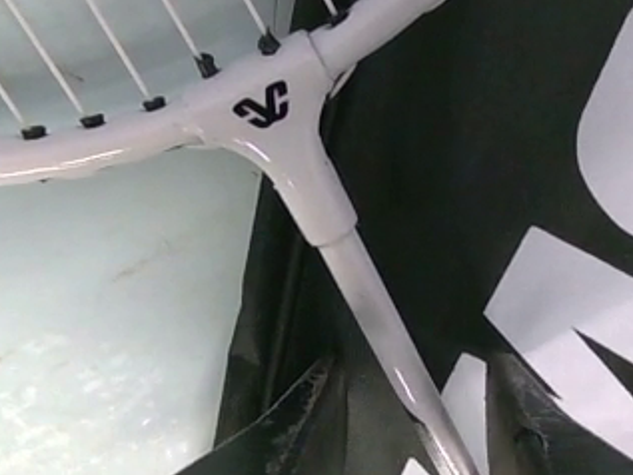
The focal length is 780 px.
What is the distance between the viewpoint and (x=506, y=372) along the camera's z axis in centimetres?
13.0

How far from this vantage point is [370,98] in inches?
5.20

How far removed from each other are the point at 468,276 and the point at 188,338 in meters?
0.053

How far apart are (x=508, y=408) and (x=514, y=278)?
0.124 ft

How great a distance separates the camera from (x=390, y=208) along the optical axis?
0.140m

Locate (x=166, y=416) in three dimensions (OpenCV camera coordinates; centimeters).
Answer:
(-2.8, 3.4, 15.2)

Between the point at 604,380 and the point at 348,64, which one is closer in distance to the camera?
the point at 348,64

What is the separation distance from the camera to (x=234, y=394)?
0.487 feet

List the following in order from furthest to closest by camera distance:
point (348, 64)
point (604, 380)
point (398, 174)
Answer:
point (604, 380) > point (398, 174) > point (348, 64)

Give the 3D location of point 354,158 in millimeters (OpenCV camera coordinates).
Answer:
(7, -13, 136)

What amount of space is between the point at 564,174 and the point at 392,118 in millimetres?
35

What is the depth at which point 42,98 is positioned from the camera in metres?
0.130

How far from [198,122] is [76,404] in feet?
0.206

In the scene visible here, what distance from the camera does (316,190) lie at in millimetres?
123

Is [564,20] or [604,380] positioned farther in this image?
[604,380]

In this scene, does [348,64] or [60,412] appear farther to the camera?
[60,412]

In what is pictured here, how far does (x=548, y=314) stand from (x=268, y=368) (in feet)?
0.183

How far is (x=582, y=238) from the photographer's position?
14.7 centimetres

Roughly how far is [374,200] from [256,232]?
0.021 m

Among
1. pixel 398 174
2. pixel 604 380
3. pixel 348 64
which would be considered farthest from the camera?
pixel 604 380

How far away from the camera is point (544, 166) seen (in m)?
0.141

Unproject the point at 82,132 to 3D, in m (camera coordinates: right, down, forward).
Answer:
(-0.034, -0.015, 0.121)

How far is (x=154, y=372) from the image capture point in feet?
0.488
